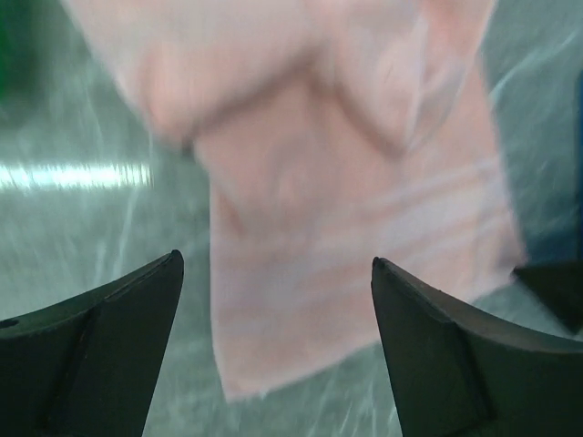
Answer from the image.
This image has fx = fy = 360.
For this image, determine the depth of the spot at (x=509, y=49). I need it in cm. -> 38
What's the 3D distance the spot at (x=44, y=168) to the spot at (x=392, y=57) in cm? -> 30
Would you say the spot at (x=49, y=220) or the spot at (x=392, y=57) is farther from the camera? -> spot at (x=392, y=57)
